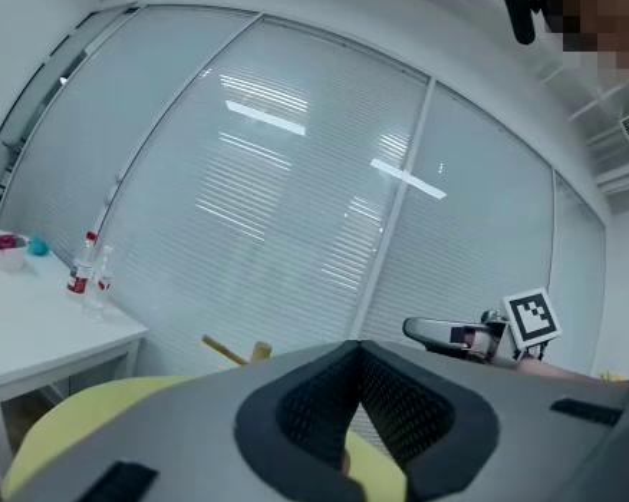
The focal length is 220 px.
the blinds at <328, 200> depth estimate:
31.7 inches
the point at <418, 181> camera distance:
32.7 inches
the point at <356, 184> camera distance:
32.2 inches
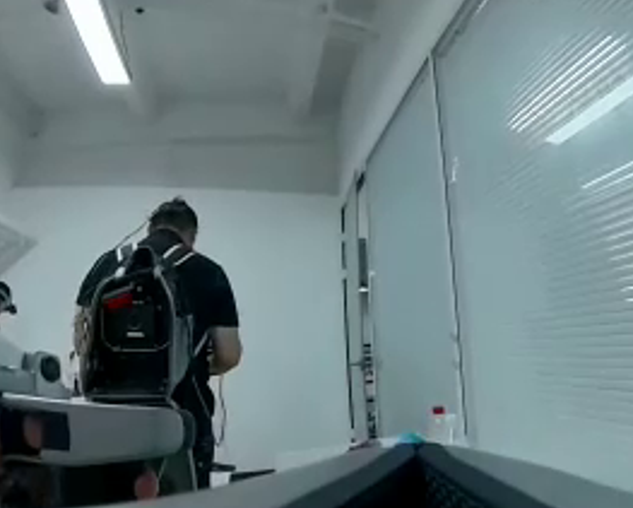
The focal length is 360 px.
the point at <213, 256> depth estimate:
126.1 inches
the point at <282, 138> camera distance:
138.6 inches
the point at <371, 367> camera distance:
86.7 inches
